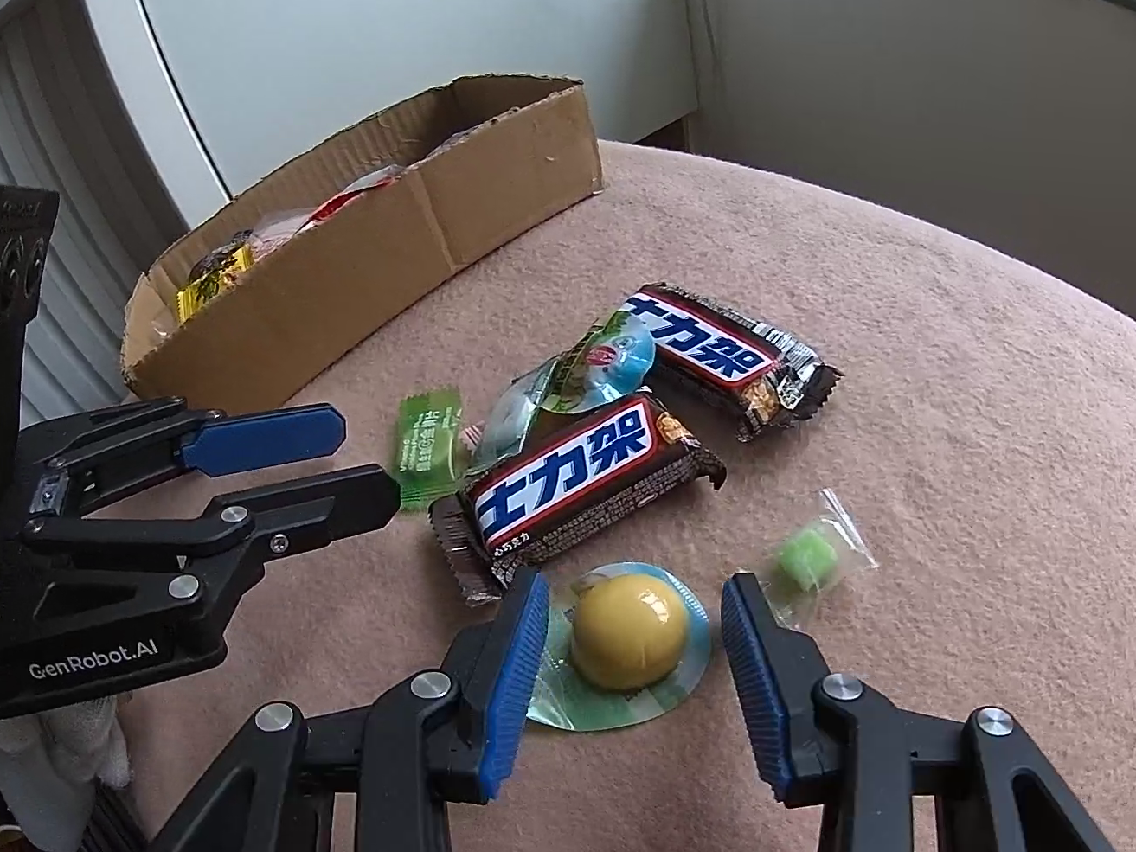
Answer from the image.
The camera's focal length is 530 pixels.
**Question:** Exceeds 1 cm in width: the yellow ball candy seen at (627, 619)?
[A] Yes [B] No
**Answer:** [A] Yes

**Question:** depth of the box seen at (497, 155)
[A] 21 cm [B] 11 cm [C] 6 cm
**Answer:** [A] 21 cm

